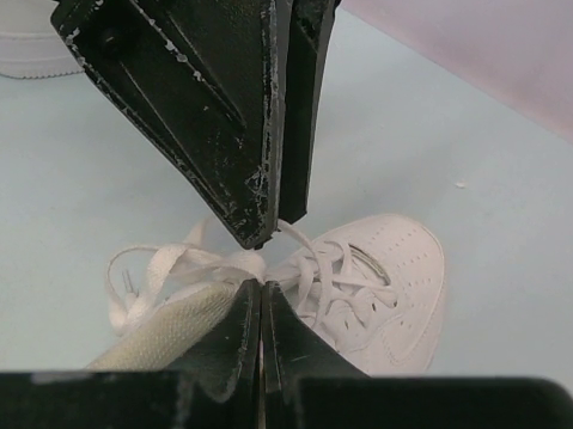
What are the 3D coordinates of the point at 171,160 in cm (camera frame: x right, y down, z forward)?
(-3.5, -1.6, 14.2)

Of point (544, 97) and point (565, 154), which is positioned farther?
point (544, 97)

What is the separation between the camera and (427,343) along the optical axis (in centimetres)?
24.3

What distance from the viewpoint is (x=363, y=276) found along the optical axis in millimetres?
225

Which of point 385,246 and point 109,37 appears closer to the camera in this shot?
point 109,37

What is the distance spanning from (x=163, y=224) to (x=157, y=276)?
15.1cm

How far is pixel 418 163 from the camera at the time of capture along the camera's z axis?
0.416 meters

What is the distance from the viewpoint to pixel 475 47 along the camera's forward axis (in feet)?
1.760

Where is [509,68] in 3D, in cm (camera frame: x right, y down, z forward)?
(23.9, -15.7, 52.1)

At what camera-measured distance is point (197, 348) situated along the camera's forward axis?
0.297 feet

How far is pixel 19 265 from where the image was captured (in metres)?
0.267

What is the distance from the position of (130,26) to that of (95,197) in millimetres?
205

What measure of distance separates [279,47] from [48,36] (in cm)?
33.0

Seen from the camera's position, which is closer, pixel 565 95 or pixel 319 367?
pixel 319 367

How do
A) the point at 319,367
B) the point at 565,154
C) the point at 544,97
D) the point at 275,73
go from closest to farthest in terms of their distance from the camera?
1. the point at 319,367
2. the point at 275,73
3. the point at 565,154
4. the point at 544,97

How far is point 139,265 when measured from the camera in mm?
285

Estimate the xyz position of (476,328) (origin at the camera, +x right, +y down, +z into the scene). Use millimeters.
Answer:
(124, 74, 307)

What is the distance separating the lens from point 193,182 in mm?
142

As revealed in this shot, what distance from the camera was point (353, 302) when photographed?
201 mm

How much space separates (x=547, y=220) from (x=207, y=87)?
0.359 meters

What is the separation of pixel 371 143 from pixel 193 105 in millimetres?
304

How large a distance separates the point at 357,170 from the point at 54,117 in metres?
0.246

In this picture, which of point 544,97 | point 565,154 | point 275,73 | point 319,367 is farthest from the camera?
point 544,97
